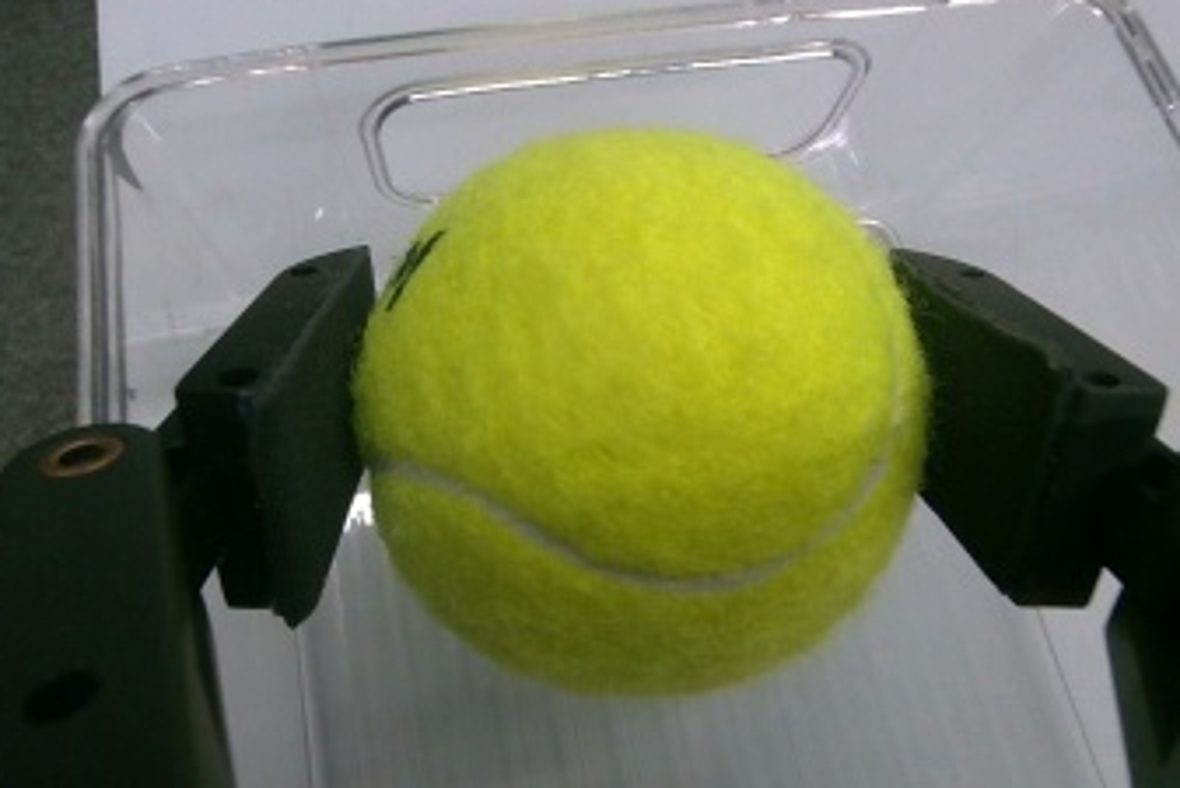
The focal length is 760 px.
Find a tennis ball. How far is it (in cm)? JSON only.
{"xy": [642, 386], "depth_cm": 7.5}
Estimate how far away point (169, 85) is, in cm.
10.4
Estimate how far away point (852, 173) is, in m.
0.196
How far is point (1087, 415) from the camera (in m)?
0.075
